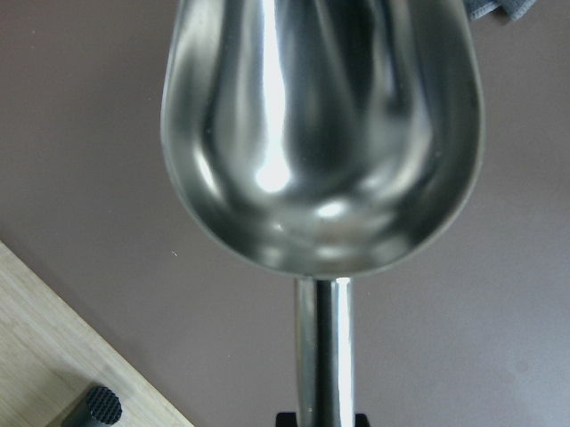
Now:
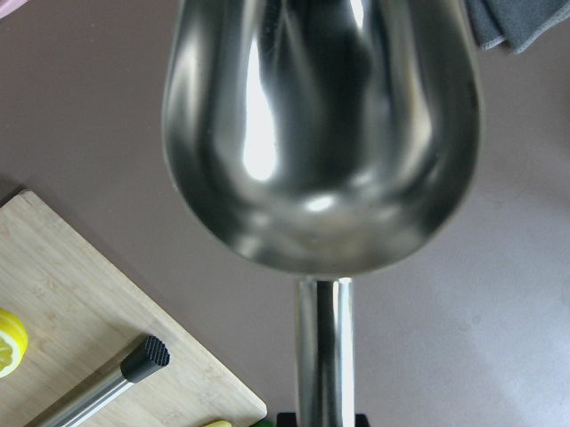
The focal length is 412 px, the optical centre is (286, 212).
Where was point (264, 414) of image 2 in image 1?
out of view
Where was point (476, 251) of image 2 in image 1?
[500, 316]
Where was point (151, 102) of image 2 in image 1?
[70, 145]
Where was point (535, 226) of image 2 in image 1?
out of view
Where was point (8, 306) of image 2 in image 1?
out of view
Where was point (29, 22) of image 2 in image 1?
out of view
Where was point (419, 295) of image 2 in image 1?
[432, 382]
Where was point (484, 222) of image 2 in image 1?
[501, 275]
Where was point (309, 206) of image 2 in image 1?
moved
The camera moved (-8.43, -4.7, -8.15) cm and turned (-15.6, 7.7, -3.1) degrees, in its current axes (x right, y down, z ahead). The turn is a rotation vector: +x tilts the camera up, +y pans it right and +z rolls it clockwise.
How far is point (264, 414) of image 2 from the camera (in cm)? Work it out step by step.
Match in image 1: out of view, so can't triangulate
Estimated depth ≈ 49.1 cm
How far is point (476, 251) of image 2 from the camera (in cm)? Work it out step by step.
Match in image 1: (500, 316)
Lens distortion: small
Without the rotation = (500, 316) rotated by (15.6, -7.7, 3.1) degrees = (426, 208)
Disparity in x = 426 − 476 = -50 px
Pixels from centre = 426 − 286 = 140 px
Depth = (focal length × move right − pixels from centre × move ahead) / disparity = (412 × (-8.43) − 140 × (-8.15)) / (-50) = (-3473.16 − (-1141)) / (-50) = -2332.16 / (-50) = 46.6 cm
